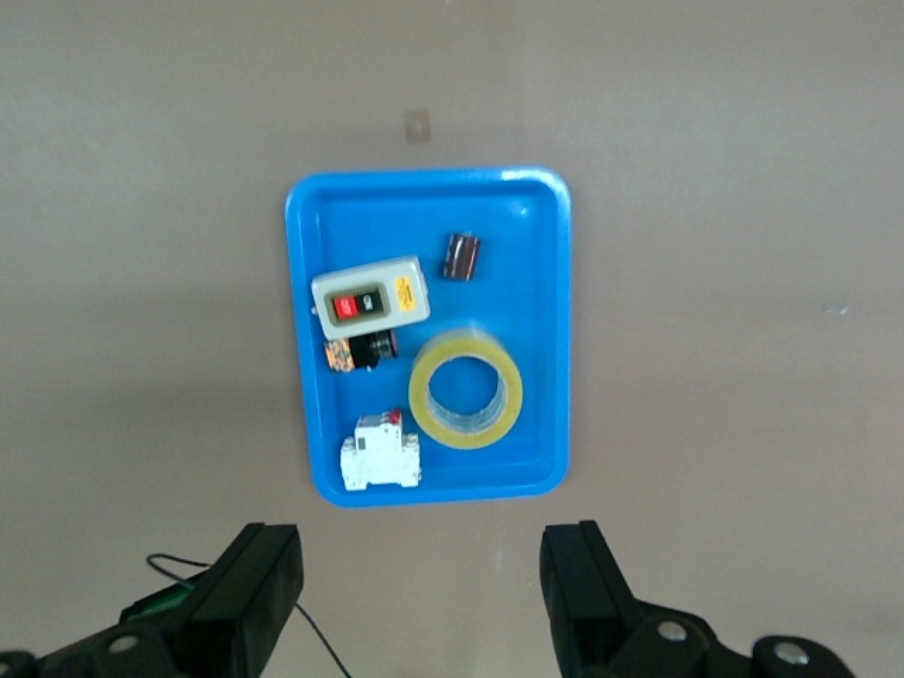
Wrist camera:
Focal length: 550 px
> Would the claim that the tape is larger than the blue tray at pixel (349, 219) be incorrect for the real objects?
a: no b: yes
b
> Which item needs a wide doorway for the arm to carry it through, the blue tray at pixel (349, 219) or the tape?
a: the tape b: the blue tray
b
